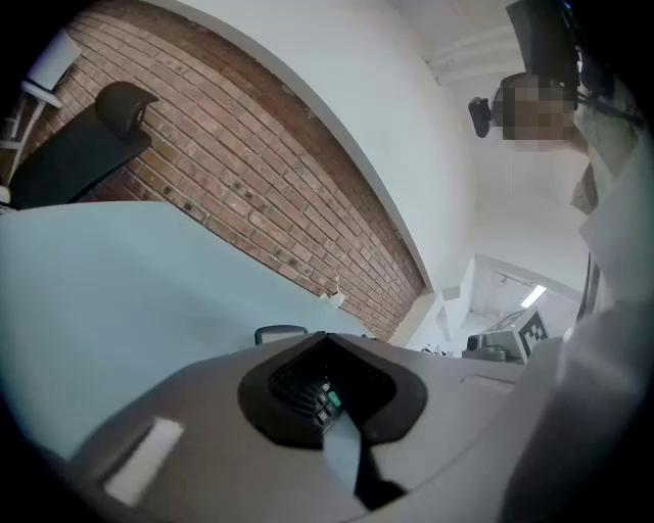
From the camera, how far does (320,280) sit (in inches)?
33.74

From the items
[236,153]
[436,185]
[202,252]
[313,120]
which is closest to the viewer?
[202,252]

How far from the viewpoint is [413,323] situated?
5.088 ft

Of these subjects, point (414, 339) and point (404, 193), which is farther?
point (414, 339)

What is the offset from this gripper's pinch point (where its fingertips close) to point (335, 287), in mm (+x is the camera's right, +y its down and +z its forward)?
(41, 119, 821)

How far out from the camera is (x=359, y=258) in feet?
3.15

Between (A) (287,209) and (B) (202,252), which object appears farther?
(A) (287,209)

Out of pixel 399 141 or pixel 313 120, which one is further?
pixel 399 141

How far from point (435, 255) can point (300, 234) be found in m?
1.14

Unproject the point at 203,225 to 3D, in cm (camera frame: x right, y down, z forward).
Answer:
(-48.4, -13.4, 50.3)

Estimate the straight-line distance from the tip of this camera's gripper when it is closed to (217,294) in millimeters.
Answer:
277

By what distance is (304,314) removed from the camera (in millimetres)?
505

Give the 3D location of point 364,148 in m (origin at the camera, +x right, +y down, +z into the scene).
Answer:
(0.161, -0.488, 0.584)

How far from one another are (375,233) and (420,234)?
0.33m

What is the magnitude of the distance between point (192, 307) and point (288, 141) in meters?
0.69

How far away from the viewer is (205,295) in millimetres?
237

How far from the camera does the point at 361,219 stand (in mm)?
873

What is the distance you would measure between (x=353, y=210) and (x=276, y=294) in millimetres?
603

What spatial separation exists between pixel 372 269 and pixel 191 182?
3.586 ft

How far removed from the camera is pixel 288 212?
2.175 ft

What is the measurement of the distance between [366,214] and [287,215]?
468 millimetres

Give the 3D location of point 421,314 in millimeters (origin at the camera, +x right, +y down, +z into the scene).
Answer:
(1066, 622, 1543)

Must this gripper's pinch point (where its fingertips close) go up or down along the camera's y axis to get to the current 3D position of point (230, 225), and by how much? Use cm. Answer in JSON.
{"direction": "up", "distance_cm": 19.2}

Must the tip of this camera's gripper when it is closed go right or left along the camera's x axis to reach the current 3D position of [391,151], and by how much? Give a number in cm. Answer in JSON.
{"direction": "right", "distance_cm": 31.2}

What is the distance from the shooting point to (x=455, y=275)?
1.52 m

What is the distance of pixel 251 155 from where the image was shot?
0.51 m

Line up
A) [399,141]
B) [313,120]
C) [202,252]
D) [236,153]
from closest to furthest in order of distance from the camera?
[202,252], [236,153], [313,120], [399,141]
